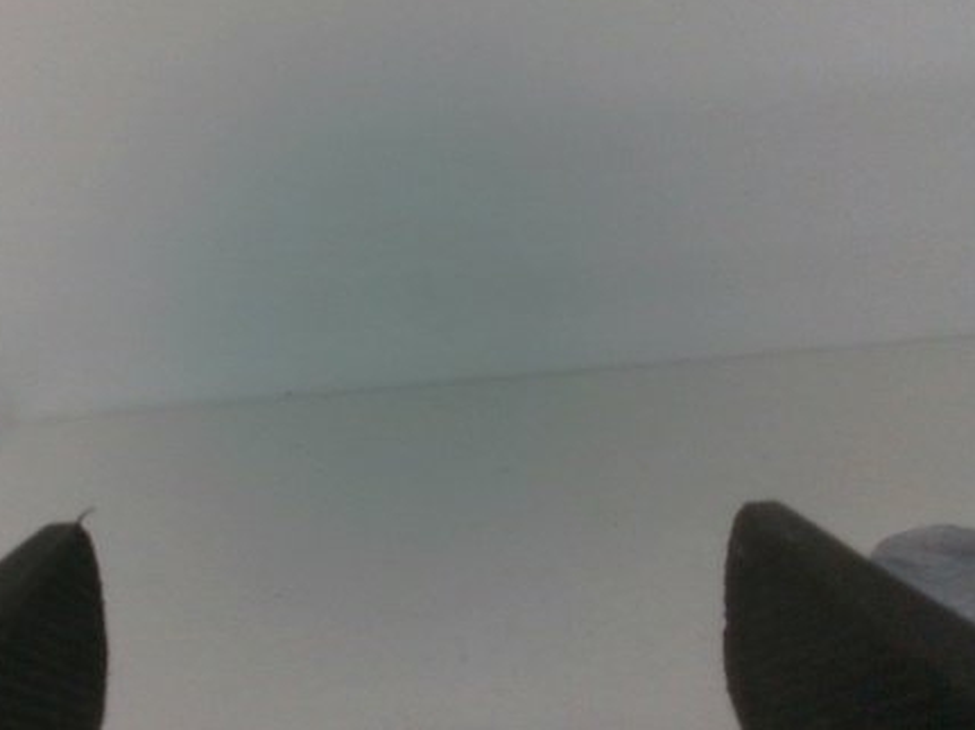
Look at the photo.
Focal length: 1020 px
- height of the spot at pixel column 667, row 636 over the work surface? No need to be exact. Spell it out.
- zero centimetres
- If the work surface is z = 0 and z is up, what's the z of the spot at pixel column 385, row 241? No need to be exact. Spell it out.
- ten centimetres
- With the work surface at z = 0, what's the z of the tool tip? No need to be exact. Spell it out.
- twenty-one centimetres
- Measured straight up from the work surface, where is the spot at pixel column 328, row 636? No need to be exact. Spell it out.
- zero centimetres
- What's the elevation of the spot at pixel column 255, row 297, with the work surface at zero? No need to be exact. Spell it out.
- seven centimetres
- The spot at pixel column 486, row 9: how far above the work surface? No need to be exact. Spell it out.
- twenty-three centimetres
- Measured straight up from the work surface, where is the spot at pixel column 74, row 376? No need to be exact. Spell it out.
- three centimetres
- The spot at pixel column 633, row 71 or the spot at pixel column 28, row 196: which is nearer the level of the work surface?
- the spot at pixel column 28, row 196
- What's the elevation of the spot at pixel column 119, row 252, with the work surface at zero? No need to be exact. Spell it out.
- eleven centimetres
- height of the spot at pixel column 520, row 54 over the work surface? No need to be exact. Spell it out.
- twenty-one centimetres
